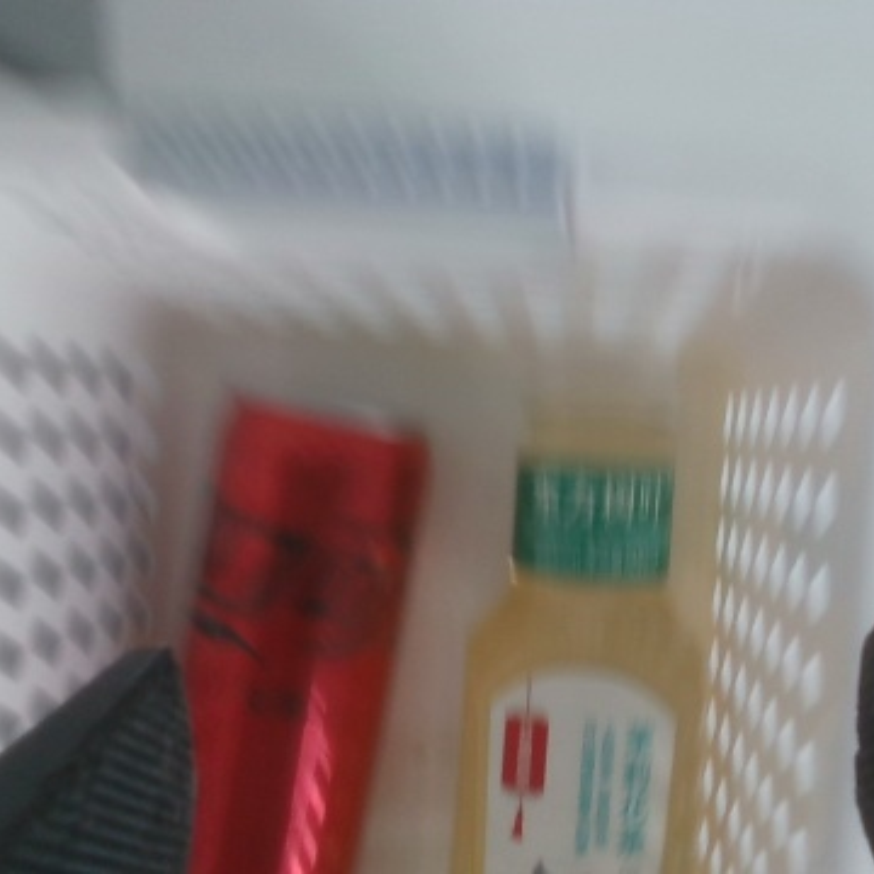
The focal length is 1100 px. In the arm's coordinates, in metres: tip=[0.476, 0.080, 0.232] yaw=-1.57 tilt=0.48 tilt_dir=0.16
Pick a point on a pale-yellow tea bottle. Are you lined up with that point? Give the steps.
Pale-yellow tea bottle: pixel (586, 693)
Going straight down, the gripper lands at: (581, 600)
Error right in the picture ≈ 0.001 m
Error up in the picture ≈ -0.016 m
Picture right, in the arm's axes = (cos(yaw), sin(yaw)) = (cos(-1.57), sin(-1.57)) = (0.001, -1.000)
Picture up, in the arm's axes = (-sin(yaw), cos(yaw)) = (1.000, 0.001)
Move = error right * picture right + error up * picture up = 0.001 * (0.001, -1.000) + (-0.016) * (1.000, 0.001) = (-0.016, -0.001) m
Target = tip + move = (0.476, 0.080) + (-0.016, -0.001) = (0.460, 0.079) m
Length of the move = sqrt((-0.016)^2 + (-0.001)^2) = 0.016 m
Lined up (within 0.02 m)? 0.016 < 0.02, so yes
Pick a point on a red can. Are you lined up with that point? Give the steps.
Red can: pixel (292, 634)
Going straight down, the gripper lands at: (581, 600)
Error right in the picture ≈ -0.068 m
Error up in the picture ≈ -0.002 m
Picture right, in the arm's axes = (cos(yaw), sin(yaw)) = (cos(-1.57), sin(-1.57)) = (0.001, -1.000)
Picture up, in the arm's axes = (-sin(yaw), cos(yaw)) = (1.000, 0.001)
Move = error right * picture right + error up * picture up = -0.068 * (0.001, -1.000) + (-0.002) * (1.000, 0.001) = (-0.002, 0.068) m
Target = tip + move = (0.476, 0.080) + (-0.002, 0.068) = (0.474, 0.148) m
Length of the move = sqrt((-0.002)^2 + 0.068^2) = 0.068 m
Lined up (within 0.02 m)? 0.068 >= 0.02, so no
